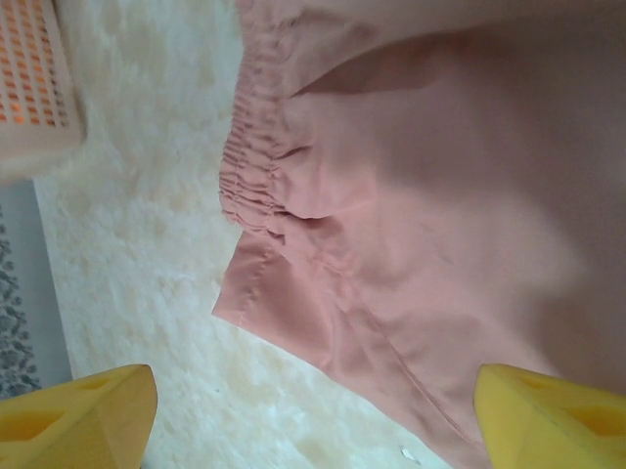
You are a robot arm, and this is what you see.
What distance lies between the dusty pink cloth shorts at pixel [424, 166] and the tips of the gripper? Tell me briefly.
Looks like 7.1 cm.
In the approach direction, what's the distance between the fingertips and the basket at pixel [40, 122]? Tell me briefly.
The basket: 31.3 cm.
sideways + vertical offset from gripper axis to the basket
Tell me briefly.
Jog 26.3 cm to the left and 1.3 cm up.
